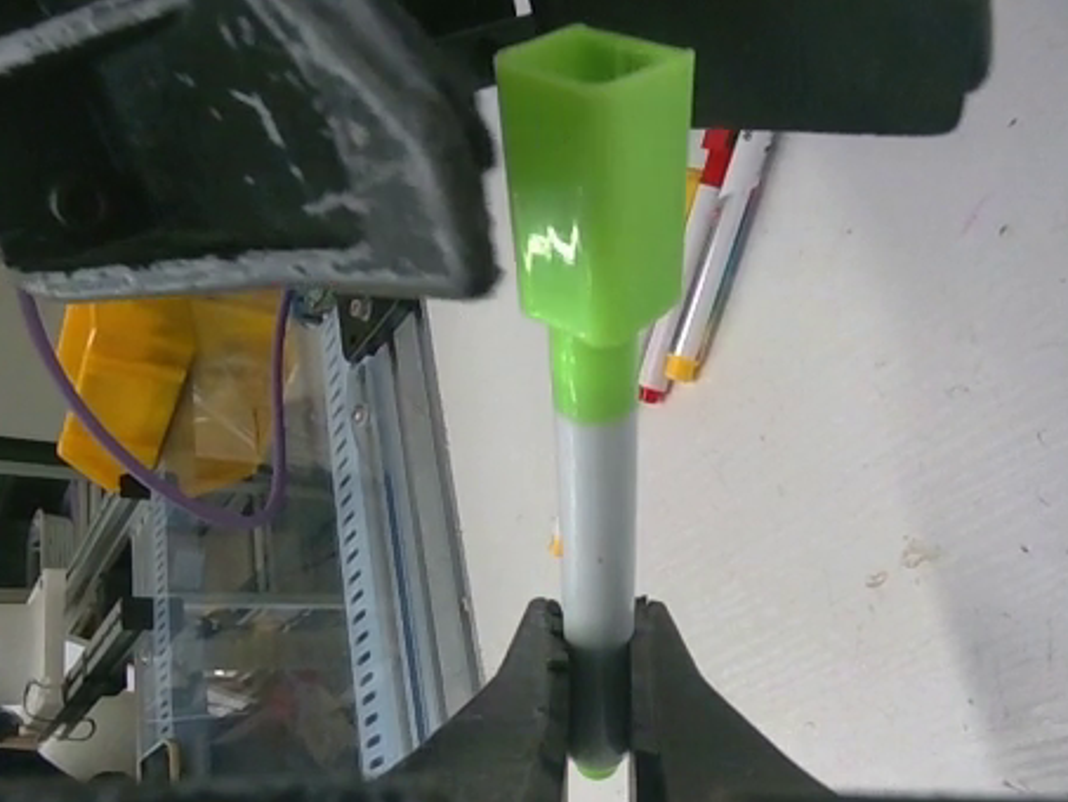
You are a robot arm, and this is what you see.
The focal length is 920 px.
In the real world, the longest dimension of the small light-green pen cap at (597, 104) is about 35 millimeters.
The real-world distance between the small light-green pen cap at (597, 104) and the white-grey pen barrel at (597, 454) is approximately 38 millimeters.
